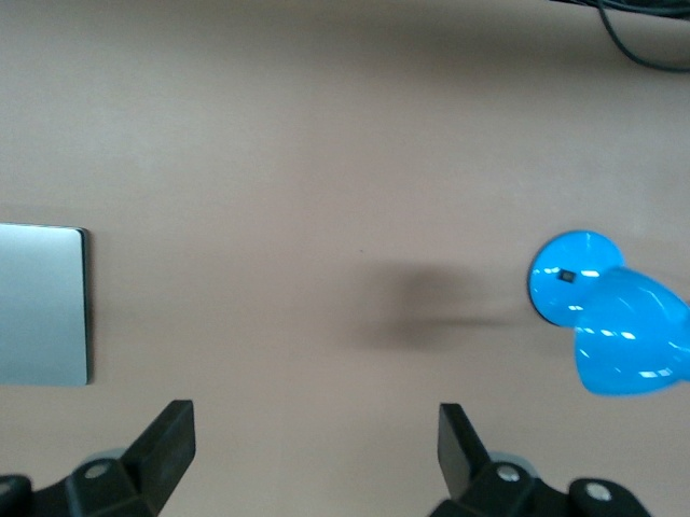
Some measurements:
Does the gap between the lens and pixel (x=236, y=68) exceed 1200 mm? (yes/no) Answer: no
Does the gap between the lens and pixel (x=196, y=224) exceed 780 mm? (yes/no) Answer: no
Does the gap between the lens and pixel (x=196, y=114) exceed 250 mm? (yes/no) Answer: yes
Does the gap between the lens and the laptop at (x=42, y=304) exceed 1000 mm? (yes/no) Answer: no
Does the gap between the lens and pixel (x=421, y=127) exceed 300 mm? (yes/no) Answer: yes
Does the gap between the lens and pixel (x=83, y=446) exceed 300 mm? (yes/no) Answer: yes
